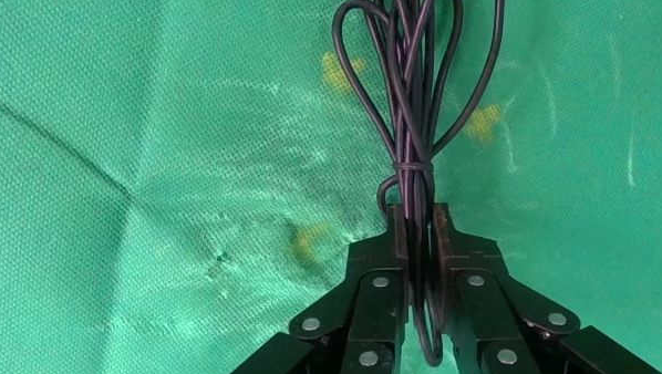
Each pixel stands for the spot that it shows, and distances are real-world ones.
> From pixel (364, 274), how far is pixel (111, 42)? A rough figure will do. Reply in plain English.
I get 10 centimeters.
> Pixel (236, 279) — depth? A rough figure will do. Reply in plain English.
Somewhere near 17 centimeters.
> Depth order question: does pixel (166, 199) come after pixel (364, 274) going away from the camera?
yep
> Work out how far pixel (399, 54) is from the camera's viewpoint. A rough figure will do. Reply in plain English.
About 14 centimeters.
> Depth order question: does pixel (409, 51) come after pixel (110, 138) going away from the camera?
nope
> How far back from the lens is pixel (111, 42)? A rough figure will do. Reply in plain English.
That's 16 centimeters.
